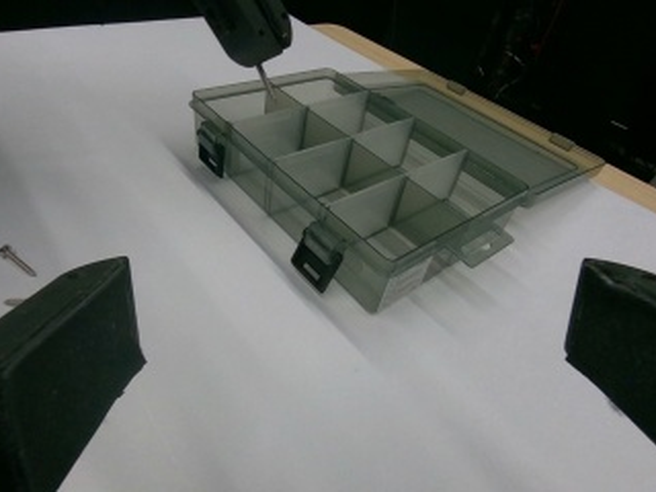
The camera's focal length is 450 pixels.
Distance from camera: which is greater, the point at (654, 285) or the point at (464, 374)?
the point at (464, 374)

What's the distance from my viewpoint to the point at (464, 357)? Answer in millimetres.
approximately 225 mm

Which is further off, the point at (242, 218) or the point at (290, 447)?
the point at (242, 218)

